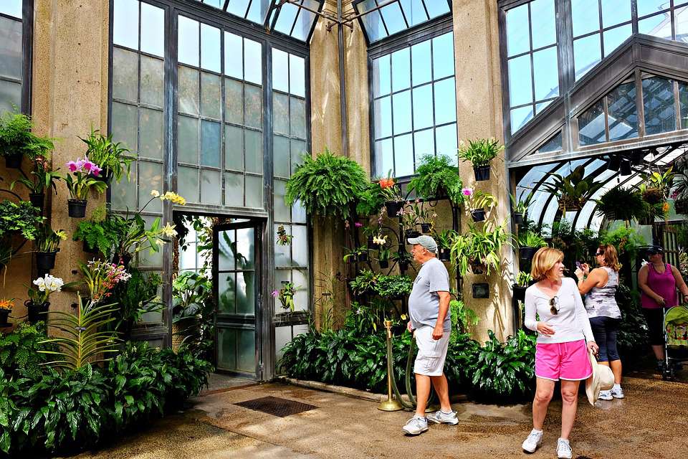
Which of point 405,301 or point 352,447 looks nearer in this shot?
point 352,447

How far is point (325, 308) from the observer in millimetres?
7176

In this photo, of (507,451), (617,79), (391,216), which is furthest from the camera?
(391,216)

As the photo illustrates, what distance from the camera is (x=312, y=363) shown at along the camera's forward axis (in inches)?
252

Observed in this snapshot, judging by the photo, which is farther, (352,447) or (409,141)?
(409,141)

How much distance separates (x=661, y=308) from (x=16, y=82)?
23.4 ft

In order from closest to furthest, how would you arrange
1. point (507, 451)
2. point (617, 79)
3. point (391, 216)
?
1. point (507, 451)
2. point (617, 79)
3. point (391, 216)

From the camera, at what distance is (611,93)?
5570 millimetres

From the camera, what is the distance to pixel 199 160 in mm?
6266

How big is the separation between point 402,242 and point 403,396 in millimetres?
2061

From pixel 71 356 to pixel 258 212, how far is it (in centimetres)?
278

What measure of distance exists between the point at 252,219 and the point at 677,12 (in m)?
5.17

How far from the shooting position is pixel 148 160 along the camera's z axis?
19.1 ft

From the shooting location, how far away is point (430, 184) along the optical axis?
636cm

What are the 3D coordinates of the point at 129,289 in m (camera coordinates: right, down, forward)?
(-2.08, 0.58, 5.12)

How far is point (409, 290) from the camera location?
20.8 feet

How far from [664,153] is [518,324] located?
3505 mm

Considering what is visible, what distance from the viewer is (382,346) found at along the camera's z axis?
6.02 m

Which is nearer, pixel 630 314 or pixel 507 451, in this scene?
pixel 507 451

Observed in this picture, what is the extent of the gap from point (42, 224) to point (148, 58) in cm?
225

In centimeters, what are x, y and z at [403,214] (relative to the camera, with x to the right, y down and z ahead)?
(76, -19, 671)

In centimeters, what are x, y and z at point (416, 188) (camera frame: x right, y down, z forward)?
(90, -51, 659)

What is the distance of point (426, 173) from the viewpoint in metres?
6.40
